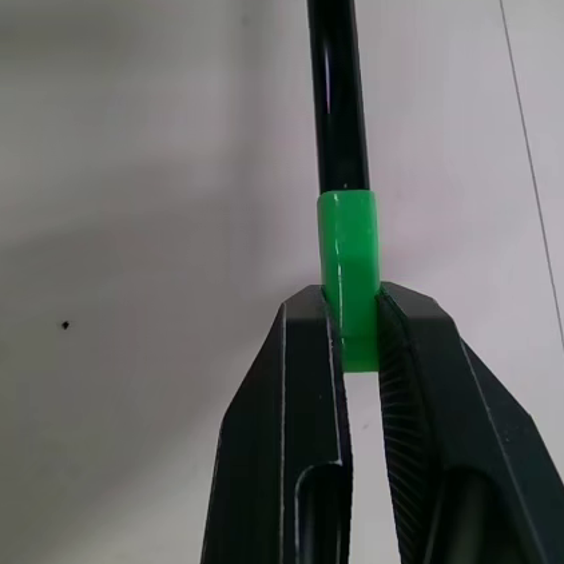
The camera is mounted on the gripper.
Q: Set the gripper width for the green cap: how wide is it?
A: 1.0 centimeters
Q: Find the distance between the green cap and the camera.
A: 9.6 centimeters
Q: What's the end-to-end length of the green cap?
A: 3.3 centimeters
